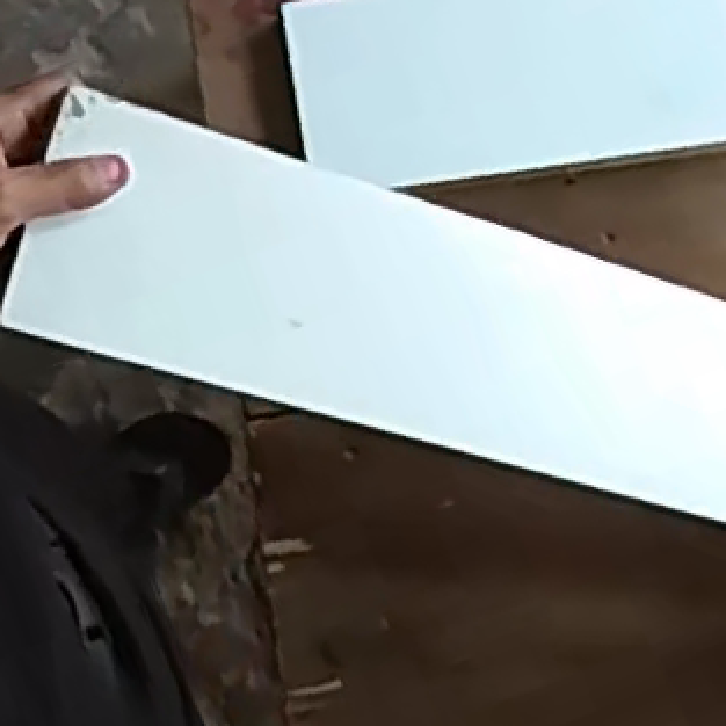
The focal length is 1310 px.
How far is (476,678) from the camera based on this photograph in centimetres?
79.5

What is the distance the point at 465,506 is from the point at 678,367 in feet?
0.61

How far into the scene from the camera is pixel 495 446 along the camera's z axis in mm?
632

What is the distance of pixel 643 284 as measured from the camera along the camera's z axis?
2.226ft

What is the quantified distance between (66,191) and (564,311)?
25.5 cm

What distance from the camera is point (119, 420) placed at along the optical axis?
1.59 metres

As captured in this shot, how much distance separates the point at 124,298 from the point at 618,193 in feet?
1.34

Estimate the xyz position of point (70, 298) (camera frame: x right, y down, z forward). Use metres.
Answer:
(-0.124, -0.028, 0.553)

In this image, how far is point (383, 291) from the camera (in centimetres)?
61.5

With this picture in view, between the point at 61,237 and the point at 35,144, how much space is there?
0.135 ft

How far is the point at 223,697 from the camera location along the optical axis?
153.5cm

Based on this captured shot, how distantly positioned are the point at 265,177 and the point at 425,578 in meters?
0.31

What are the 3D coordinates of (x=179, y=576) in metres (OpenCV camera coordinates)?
(-0.219, 0.249, 1.597)

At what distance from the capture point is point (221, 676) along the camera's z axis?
1.53 m

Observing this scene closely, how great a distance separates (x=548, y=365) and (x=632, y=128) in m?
0.27

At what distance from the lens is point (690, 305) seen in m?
0.69

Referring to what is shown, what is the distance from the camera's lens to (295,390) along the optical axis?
59.3 cm

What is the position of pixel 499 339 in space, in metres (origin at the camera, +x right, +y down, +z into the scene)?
(0.065, -0.012, 0.635)
